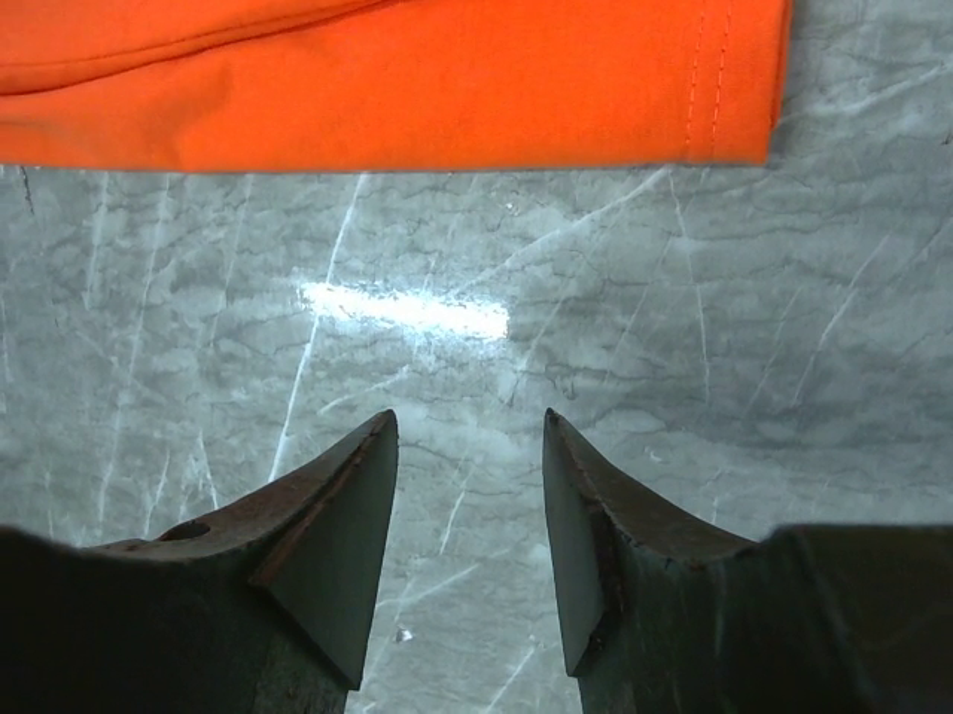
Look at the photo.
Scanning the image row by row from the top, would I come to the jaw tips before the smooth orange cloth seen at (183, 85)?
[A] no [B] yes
[A]
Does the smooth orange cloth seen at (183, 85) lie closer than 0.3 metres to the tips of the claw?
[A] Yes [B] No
[A]
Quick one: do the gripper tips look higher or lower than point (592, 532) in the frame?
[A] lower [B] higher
[B]
